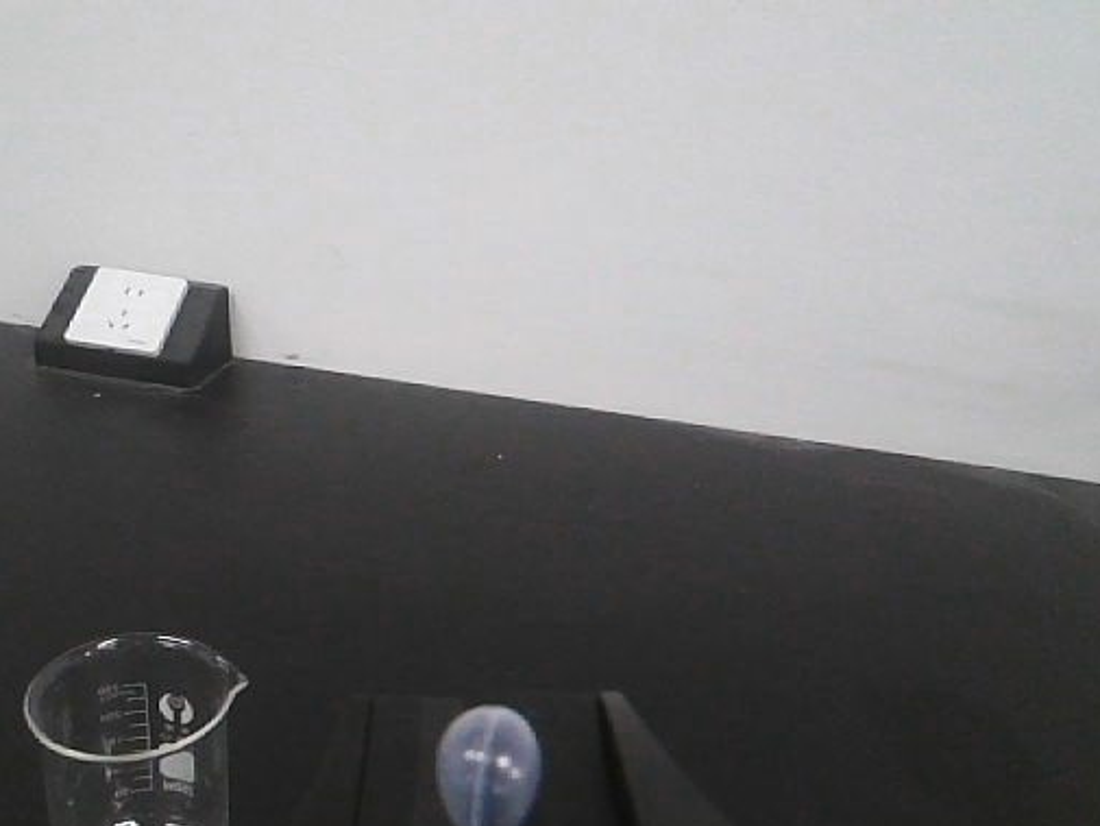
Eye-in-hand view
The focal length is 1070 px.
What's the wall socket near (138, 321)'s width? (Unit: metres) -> around 0.086m
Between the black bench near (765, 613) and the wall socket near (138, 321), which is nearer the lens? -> the black bench
